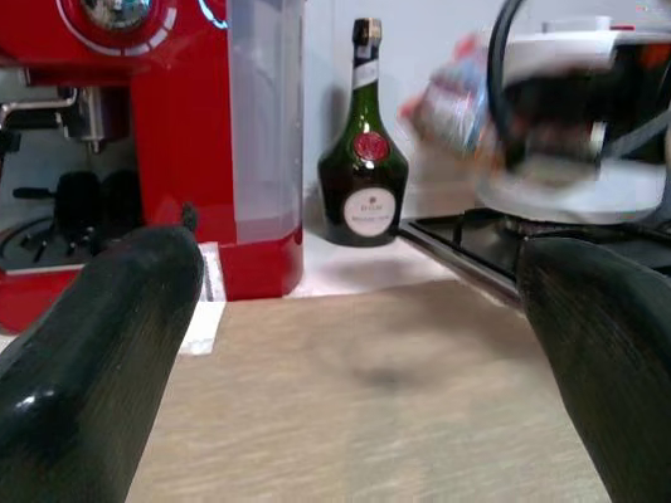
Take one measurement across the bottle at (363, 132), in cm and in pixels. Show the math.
Real span ~ 23.8 cm
Edge pixels: (363, 19), (363, 245)
Span in pixels = 245 - 19 = 226 px
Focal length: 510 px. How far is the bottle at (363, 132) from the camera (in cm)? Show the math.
Depth = focal length * real span / span in pixels = 510 * 23.8 / 226 = 53.7 cm
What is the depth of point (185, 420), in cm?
26.5
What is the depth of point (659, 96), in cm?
22.3
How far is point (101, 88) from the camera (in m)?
0.394
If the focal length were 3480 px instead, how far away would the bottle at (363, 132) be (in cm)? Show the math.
Depth = focal length * real span / span in pixels = 3480 * 23.8 / 226 = 366.5 cm
